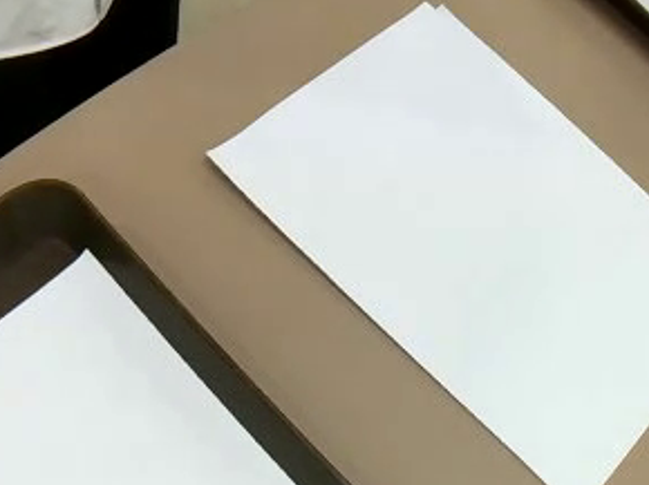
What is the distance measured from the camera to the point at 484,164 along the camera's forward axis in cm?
51.2

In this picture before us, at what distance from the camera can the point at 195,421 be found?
15.82 inches

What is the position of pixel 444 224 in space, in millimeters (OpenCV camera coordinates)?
(72, -11, 486)

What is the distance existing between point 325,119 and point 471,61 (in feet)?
0.40

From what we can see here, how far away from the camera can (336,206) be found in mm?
479

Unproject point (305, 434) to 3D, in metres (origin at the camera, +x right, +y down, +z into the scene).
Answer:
(-0.011, 0.100, 0.414)

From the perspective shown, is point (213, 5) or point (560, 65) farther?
point (213, 5)

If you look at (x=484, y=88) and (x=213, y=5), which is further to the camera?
(x=213, y=5)

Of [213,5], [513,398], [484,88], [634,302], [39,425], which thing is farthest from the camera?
[213,5]

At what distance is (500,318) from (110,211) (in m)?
0.23

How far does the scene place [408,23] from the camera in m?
0.56

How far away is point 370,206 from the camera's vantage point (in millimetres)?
483

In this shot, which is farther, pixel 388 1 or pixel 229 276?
pixel 388 1

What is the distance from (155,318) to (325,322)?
3.68 inches

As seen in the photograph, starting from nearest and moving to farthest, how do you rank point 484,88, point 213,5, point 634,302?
point 634,302 < point 484,88 < point 213,5

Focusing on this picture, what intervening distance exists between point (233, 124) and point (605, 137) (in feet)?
0.84

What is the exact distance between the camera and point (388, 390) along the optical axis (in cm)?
43.3

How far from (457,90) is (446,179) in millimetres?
74

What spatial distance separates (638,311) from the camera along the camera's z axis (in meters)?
0.48

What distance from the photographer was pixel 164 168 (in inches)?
18.53

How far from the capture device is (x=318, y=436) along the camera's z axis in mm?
415

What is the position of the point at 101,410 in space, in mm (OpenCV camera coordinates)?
(-115, 84, 397)

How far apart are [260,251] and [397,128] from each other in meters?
0.13
